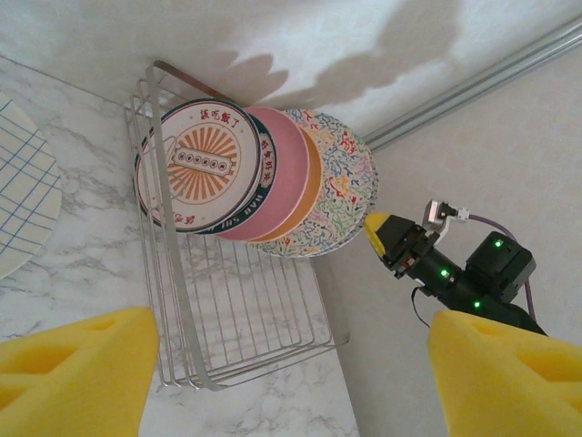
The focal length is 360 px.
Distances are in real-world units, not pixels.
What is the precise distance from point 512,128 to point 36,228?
754 millimetres

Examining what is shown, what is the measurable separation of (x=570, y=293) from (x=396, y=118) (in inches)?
17.41

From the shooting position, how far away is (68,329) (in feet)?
0.26

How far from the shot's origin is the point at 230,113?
455mm

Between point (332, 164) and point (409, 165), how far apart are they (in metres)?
0.26

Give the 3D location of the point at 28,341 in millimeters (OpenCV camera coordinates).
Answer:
(-54, 26, 72)

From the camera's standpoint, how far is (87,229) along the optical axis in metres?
0.41

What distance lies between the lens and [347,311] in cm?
79.1

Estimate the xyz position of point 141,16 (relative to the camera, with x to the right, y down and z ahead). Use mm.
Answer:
(-168, -226, 399)

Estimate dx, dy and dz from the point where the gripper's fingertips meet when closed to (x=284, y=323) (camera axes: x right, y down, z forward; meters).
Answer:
(-0.011, 0.158, 0.530)

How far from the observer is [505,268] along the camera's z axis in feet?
1.51

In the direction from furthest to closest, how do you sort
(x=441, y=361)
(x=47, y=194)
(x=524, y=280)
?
(x=524, y=280) > (x=47, y=194) > (x=441, y=361)

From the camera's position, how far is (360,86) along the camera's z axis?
24.31 inches

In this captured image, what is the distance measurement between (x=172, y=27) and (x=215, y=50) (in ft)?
0.21

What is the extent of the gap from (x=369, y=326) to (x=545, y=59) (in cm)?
60.1

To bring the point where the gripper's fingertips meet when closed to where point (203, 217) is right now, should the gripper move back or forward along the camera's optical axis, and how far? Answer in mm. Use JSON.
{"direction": "forward", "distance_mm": 338}

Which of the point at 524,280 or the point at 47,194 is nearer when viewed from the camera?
the point at 47,194

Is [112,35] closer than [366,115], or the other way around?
[112,35]

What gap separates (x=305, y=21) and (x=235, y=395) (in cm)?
50.5

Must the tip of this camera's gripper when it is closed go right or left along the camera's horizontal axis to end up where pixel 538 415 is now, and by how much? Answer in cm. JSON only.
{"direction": "right", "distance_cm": 3.8}

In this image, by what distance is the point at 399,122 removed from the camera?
75.2 centimetres

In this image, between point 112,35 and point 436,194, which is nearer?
point 112,35

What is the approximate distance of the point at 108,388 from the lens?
0.07m

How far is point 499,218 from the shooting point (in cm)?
64.7

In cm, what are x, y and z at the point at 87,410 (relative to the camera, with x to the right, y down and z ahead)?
(-3.8, 3.6, 6.6)

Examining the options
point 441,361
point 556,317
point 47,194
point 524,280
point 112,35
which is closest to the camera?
point 441,361

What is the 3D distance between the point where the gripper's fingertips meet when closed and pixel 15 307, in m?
0.34
